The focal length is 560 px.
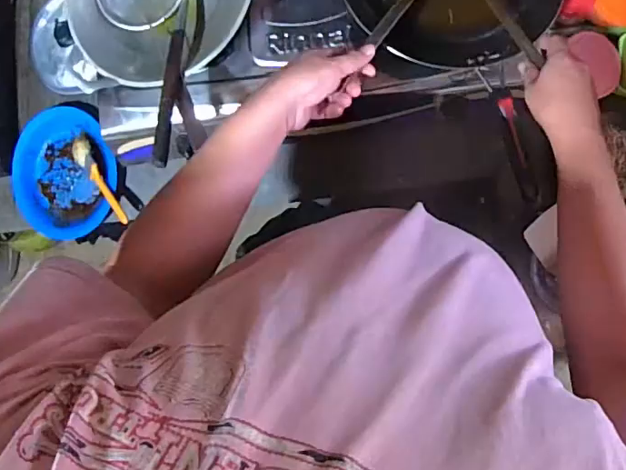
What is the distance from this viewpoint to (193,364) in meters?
0.27

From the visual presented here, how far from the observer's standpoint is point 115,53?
2.543 ft

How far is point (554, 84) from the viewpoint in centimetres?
55.1

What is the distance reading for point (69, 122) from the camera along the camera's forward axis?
925mm

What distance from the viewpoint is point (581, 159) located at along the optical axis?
50.6 cm

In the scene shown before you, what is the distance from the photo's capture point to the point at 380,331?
32.5 cm

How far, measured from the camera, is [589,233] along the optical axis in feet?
1.60

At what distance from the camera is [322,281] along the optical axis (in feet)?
1.15

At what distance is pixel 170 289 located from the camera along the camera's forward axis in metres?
0.48

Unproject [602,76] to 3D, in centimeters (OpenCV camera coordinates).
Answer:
(46.7, -25.2, 79.2)
